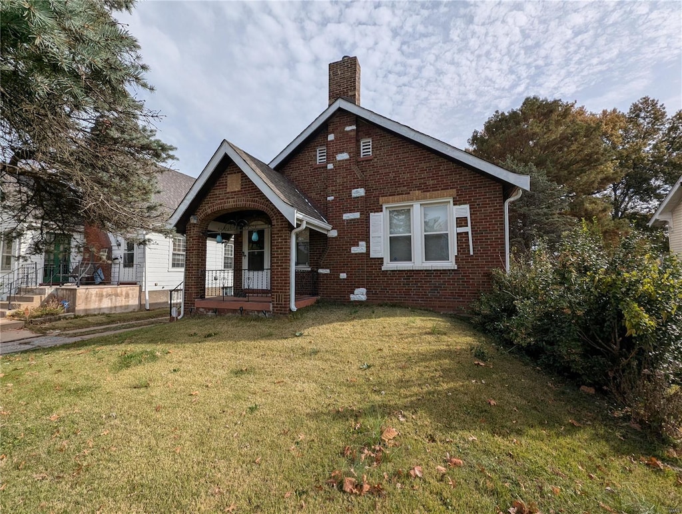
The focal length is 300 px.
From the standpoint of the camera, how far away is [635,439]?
3.25 meters

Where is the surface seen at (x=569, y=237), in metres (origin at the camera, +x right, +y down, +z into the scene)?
(4.06, -0.34, 5.25)

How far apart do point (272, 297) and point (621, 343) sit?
6.95 metres

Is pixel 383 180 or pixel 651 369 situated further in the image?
pixel 383 180

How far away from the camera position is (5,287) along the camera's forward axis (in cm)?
1324

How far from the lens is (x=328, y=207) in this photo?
1006 cm

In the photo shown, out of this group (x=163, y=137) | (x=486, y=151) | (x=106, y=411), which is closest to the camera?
(x=106, y=411)

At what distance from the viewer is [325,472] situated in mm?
2570

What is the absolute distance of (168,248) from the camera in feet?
49.1

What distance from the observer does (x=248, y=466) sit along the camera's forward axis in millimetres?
2635

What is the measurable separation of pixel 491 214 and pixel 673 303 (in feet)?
15.9

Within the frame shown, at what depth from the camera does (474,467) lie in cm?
265

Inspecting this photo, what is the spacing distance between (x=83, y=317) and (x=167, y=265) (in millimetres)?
4167

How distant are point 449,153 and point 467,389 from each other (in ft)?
21.9

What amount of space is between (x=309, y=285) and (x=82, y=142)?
6693mm

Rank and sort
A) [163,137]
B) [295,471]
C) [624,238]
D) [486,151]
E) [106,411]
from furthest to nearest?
[486,151] → [163,137] → [624,238] → [106,411] → [295,471]

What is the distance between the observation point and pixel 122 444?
2961mm

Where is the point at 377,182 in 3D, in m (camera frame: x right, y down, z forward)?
(1.18, -2.42, 9.59)

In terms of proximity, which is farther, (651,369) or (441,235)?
(441,235)

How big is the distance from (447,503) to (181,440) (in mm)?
2548

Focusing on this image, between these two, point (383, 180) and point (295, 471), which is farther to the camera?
point (383, 180)

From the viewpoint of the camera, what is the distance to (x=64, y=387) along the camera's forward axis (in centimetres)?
431

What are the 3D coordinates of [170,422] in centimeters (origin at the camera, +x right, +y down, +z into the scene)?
(-192, 186, 333)
